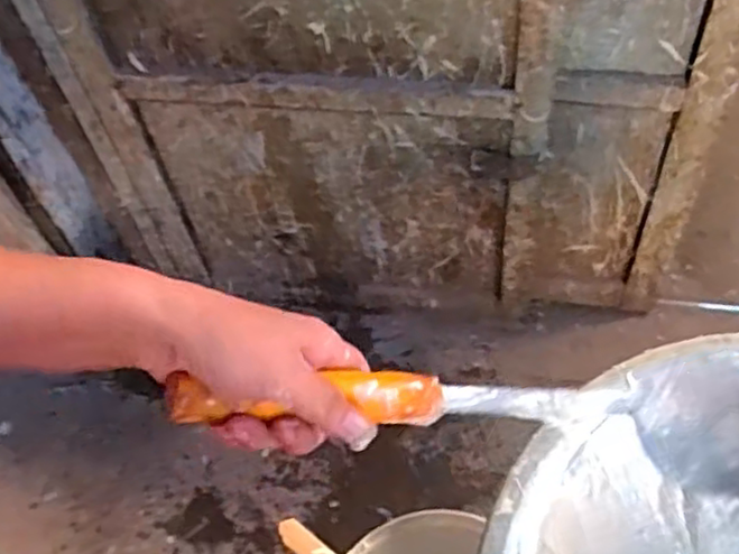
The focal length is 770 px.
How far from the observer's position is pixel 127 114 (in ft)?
4.178

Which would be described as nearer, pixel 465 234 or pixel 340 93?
pixel 340 93

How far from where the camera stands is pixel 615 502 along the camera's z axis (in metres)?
0.625

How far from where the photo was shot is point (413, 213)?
130.8 centimetres

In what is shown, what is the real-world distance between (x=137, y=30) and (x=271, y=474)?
0.773 meters

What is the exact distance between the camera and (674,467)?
0.506m

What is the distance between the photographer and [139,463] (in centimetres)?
144.8

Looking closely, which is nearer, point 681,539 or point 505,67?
point 681,539

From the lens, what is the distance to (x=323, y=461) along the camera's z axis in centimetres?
142.1

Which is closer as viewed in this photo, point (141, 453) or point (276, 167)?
point (276, 167)

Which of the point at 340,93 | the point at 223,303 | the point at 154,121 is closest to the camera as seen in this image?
the point at 223,303

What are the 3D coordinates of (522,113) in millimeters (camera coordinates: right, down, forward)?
(216, -231, 1084)

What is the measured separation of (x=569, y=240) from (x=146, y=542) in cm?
89.8

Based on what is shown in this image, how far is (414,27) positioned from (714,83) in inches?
16.52

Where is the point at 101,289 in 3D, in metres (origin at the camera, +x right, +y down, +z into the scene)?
(-0.123, 0.006, 0.364)

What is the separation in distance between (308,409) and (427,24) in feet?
2.436

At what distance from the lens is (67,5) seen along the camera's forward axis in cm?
110.5

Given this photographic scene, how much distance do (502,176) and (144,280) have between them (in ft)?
2.914

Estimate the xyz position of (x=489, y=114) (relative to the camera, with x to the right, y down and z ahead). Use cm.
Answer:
(17.1, -23.1, 109.4)

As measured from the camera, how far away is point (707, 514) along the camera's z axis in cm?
61.7

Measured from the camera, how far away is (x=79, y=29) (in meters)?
1.141

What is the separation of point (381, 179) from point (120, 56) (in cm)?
43.4

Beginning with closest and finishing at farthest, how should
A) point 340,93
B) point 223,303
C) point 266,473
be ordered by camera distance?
point 223,303 → point 340,93 → point 266,473
